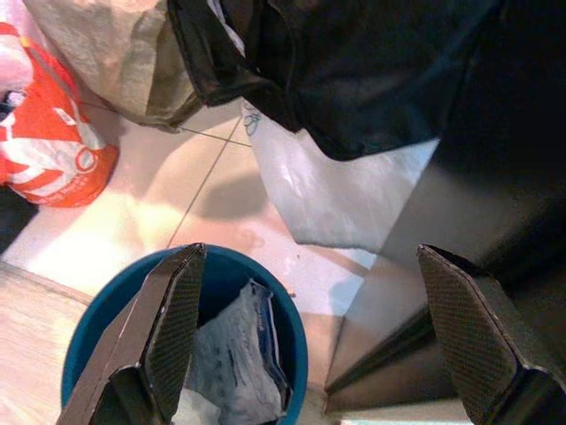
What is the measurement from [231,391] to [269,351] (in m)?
0.175

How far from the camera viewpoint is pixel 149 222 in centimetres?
87.9

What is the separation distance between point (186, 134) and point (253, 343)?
2.301 ft

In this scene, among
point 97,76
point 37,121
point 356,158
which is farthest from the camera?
point 97,76

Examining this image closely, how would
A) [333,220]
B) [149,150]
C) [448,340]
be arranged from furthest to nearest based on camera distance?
1. [149,150]
2. [333,220]
3. [448,340]

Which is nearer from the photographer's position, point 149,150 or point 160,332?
point 160,332

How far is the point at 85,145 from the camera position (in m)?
0.823

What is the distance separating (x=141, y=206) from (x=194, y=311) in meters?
0.874

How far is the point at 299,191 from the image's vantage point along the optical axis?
0.599 metres

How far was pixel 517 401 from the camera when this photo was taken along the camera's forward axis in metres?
0.071

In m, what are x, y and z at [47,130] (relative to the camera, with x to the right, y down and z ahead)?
(-0.469, -0.153, 0.718)

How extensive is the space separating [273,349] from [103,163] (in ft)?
2.266

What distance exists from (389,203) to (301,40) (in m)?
0.227

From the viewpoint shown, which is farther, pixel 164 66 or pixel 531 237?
pixel 164 66

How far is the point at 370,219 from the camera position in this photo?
19.73 inches

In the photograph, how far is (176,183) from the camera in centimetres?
94.1

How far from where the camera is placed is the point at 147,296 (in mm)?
83

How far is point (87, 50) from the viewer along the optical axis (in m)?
0.777

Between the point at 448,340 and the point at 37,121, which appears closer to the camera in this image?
the point at 448,340

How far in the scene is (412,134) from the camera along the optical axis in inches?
16.50

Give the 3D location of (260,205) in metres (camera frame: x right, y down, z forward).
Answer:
(-0.055, -0.004, 0.895)

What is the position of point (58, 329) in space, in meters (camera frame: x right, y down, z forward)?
(-0.468, 0.256, 0.751)

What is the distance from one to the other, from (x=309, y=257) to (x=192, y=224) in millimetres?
296
